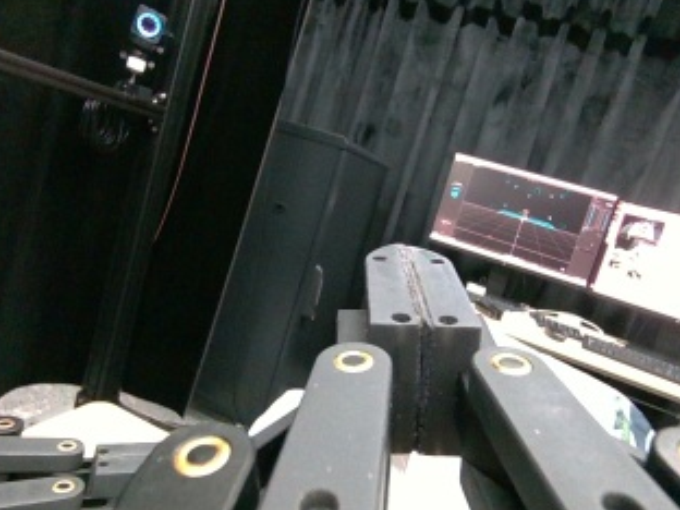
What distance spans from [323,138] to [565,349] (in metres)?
0.987

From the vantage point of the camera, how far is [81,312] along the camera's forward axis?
60.90 inches

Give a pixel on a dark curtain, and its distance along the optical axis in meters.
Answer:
(580, 90), 1.846 meters

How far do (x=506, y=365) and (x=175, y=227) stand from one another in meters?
1.532

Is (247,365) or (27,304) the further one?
(247,365)

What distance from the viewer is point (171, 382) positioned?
1600 mm

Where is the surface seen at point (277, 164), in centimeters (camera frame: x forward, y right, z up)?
(160.9, -20.6, 30.5)

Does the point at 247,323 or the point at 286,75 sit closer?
the point at 286,75

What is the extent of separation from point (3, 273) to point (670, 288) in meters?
2.014

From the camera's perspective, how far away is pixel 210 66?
1.411 meters

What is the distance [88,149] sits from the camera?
1369mm

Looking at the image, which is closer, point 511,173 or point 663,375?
point 663,375

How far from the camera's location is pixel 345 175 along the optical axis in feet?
5.307

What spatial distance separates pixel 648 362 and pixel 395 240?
3.617 ft

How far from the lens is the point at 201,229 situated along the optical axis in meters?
1.486

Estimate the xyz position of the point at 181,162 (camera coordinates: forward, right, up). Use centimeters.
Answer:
(146.7, -47.9, 28.3)

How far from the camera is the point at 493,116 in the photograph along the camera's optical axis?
1.972 metres

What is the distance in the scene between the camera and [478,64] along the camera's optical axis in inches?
78.80
